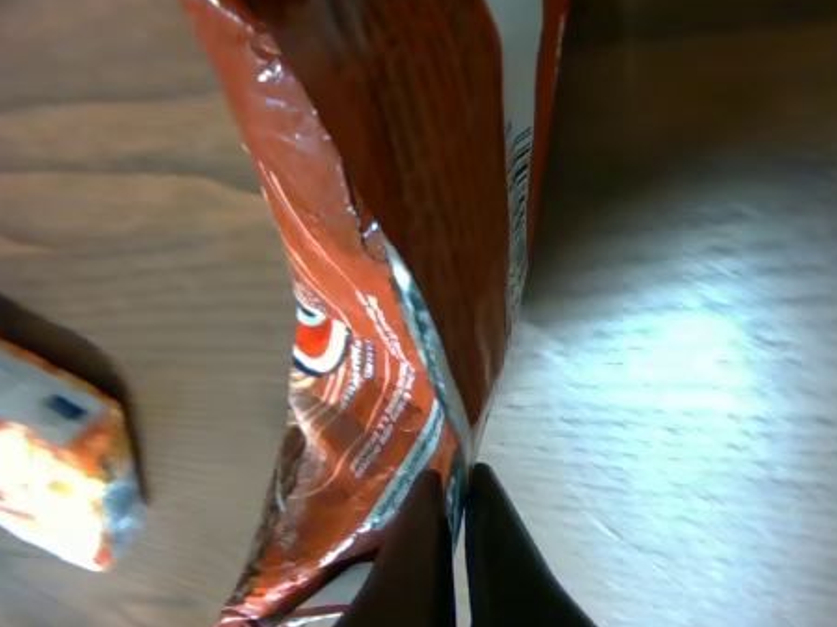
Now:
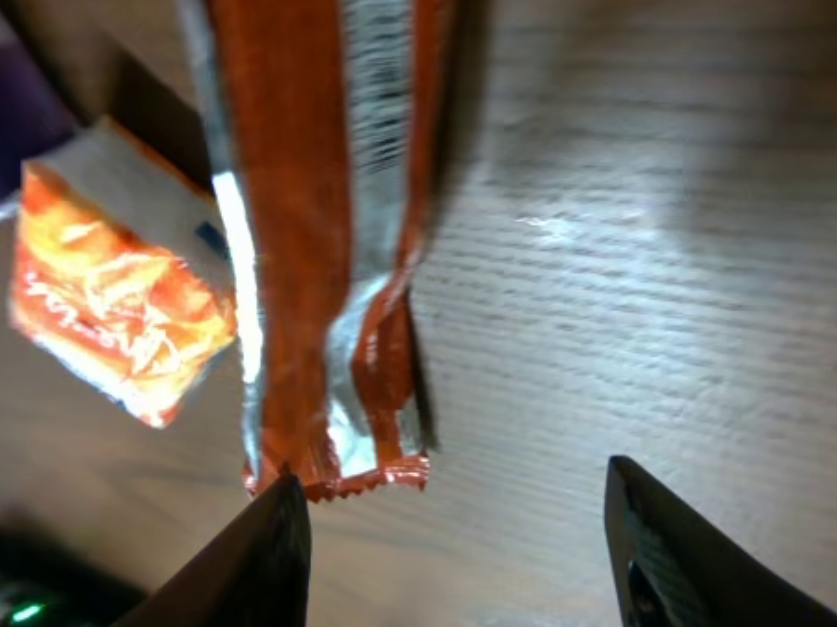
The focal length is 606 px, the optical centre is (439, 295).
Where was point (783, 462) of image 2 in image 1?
hidden
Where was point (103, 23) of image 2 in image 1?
out of view
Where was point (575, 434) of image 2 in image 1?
hidden
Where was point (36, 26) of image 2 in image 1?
out of view
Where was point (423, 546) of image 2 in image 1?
out of view
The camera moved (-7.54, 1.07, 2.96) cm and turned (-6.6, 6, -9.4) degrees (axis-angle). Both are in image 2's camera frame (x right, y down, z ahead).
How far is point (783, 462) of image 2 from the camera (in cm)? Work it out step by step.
In image 1: hidden, so can't triangulate
Estimated depth ≈ 12.6 cm
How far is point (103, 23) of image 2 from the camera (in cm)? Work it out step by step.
In image 1: out of view, so can't triangulate
Estimated depth ≈ 12.9 cm
